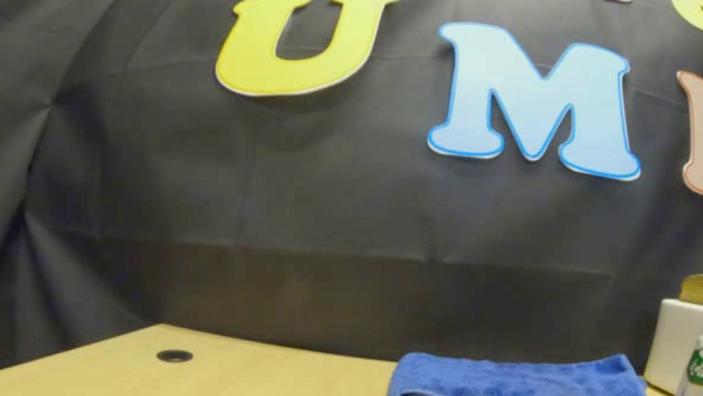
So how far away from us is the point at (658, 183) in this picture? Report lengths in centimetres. 60.8 centimetres
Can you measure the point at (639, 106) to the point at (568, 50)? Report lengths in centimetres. 20.3 centimetres
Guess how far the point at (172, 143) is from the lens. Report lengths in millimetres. 747 millimetres
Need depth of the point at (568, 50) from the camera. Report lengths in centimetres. 68.7 centimetres
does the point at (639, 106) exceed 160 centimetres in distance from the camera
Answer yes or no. no
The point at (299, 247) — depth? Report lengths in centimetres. 69.4 centimetres
